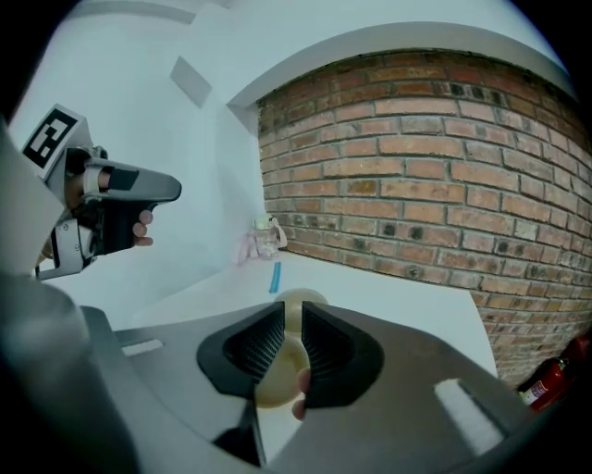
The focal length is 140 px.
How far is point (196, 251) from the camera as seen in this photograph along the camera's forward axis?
17.13 inches

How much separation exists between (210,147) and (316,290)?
0.611m

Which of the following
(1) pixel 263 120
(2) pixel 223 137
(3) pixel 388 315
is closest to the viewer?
(3) pixel 388 315

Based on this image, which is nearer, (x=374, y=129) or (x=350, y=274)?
(x=374, y=129)

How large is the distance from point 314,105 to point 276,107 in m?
0.182

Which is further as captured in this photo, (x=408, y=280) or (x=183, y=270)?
(x=183, y=270)

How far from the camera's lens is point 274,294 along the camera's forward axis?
36.7 centimetres

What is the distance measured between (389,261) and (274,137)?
0.627m

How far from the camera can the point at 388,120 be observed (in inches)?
10.75

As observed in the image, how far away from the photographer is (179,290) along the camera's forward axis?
385 mm

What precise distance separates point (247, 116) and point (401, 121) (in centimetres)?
59.0

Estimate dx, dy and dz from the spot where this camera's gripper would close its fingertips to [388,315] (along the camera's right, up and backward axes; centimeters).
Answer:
(22.3, -13.4, -15.4)

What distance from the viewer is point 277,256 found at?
587mm

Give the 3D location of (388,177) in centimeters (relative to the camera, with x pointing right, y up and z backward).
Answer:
(25.6, 15.7, -32.5)

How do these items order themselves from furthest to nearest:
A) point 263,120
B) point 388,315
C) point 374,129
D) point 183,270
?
point 263,120
point 183,270
point 374,129
point 388,315

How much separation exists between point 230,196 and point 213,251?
225 millimetres

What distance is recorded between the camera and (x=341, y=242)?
463mm

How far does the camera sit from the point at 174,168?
0.346 metres

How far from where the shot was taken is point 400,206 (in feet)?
1.072

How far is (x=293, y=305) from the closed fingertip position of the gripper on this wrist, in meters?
0.215

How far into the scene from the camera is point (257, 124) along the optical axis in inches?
20.77

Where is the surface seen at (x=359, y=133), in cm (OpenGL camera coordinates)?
(18.5, 29.2, -33.2)

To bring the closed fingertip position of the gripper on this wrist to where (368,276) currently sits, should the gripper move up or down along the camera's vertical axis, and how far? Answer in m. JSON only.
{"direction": "down", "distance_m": 0.082}

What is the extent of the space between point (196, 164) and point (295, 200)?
0.388m

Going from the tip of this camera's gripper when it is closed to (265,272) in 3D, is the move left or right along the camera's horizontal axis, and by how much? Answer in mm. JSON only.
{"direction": "left", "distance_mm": 101}

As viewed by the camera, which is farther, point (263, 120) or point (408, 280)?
point (263, 120)

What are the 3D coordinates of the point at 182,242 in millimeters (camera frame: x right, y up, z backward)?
(-381, -26, -396)
